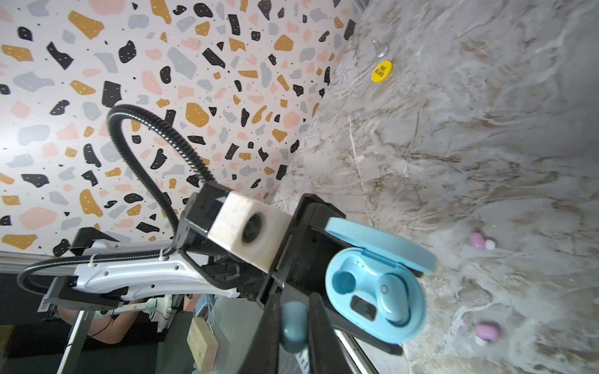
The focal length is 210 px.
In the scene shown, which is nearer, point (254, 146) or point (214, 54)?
point (214, 54)

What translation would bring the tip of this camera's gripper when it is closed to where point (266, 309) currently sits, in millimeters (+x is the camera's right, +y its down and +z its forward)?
(-10, -5, -13)

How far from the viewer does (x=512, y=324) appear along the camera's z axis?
24.0 centimetres

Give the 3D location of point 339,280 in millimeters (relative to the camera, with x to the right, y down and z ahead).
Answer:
(29, 59, 139)

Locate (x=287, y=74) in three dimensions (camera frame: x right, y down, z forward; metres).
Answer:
(-0.025, -0.329, 0.666)

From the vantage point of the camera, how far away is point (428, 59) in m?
0.421

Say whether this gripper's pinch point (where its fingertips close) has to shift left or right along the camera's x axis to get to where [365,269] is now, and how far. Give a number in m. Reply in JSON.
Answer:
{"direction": "right", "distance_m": 0.045}

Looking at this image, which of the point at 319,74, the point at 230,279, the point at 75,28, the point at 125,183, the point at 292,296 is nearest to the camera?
the point at 292,296

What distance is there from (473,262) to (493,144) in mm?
162

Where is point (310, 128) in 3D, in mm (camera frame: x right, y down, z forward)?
(48, -169, 673)

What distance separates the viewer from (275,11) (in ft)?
1.933

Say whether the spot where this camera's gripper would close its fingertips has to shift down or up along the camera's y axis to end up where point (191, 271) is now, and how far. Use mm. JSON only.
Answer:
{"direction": "down", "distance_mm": 56}

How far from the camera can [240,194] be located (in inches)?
4.87

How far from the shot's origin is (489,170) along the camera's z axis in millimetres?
297

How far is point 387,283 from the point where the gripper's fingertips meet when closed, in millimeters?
56

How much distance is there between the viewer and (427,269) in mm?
96

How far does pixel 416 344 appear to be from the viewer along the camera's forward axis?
30.1 centimetres

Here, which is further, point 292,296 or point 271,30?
point 271,30

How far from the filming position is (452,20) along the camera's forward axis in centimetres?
40.7

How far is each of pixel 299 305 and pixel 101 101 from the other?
656mm

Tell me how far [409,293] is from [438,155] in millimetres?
317

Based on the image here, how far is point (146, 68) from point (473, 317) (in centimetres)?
76.6

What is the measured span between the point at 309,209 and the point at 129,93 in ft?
1.900

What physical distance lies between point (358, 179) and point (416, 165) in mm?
122

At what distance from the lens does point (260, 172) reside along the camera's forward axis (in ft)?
2.428

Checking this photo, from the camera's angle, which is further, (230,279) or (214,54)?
(214,54)

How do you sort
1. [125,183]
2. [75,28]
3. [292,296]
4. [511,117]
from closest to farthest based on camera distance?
[292,296], [511,117], [75,28], [125,183]
